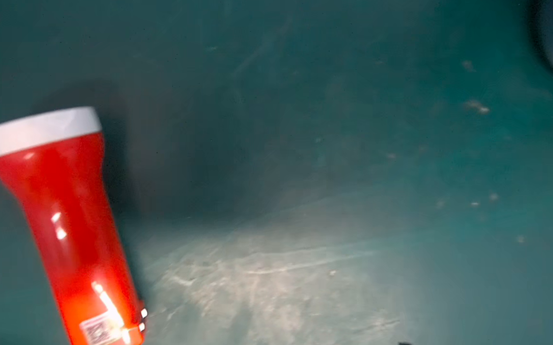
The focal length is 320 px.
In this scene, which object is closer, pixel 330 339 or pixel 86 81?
pixel 86 81

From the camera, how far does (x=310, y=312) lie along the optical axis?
0.203 metres

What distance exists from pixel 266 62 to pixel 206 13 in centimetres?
4.1

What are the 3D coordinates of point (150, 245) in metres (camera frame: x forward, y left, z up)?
(0.178, 0.072, -0.039)

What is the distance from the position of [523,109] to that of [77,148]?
24.6cm

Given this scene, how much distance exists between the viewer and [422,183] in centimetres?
20.7

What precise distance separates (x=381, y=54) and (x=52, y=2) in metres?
0.182

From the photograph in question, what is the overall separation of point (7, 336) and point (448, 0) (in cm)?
30.8

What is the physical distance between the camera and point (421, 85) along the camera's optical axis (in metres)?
0.199

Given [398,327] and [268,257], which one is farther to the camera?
[398,327]

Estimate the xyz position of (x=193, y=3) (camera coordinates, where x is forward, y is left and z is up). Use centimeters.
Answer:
(16.7, 4.5, 8.6)

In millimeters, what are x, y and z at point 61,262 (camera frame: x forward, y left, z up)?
(135, 97, -38)

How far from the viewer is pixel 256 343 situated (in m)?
0.199

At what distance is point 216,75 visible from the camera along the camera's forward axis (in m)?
0.175

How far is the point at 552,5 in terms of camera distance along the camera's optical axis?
0.629 feet

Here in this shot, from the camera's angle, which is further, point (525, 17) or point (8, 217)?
point (525, 17)

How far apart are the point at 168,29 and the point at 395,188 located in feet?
0.511

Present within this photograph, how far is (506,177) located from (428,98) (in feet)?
0.219

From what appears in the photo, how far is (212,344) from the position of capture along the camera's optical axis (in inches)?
7.61

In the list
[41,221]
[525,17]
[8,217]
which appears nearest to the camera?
[41,221]

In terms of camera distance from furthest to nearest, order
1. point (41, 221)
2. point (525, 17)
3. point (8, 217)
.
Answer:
1. point (525, 17)
2. point (8, 217)
3. point (41, 221)

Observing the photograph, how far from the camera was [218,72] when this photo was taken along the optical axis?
0.174m

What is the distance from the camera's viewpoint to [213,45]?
0.172 meters
